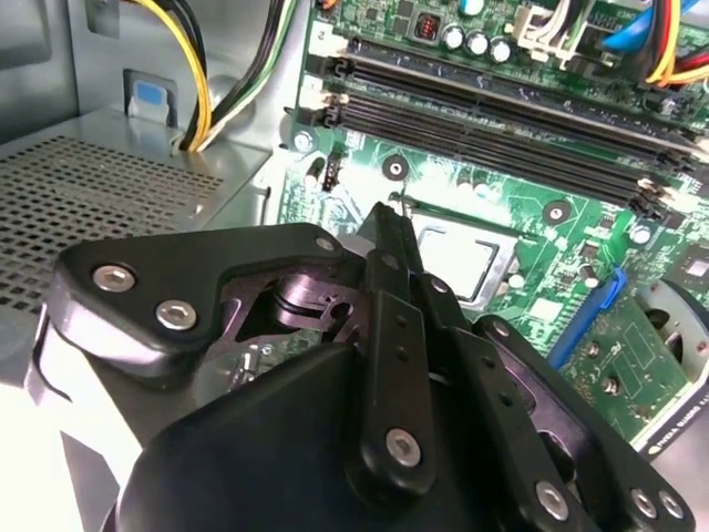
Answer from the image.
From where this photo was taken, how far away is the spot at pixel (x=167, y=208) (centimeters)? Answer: 15.1 cm
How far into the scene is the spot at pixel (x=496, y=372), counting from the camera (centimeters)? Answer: 9.1 cm
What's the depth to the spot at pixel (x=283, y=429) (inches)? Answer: 2.6 in
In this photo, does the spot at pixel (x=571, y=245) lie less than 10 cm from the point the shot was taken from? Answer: Nope
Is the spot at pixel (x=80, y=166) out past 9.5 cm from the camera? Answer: Yep
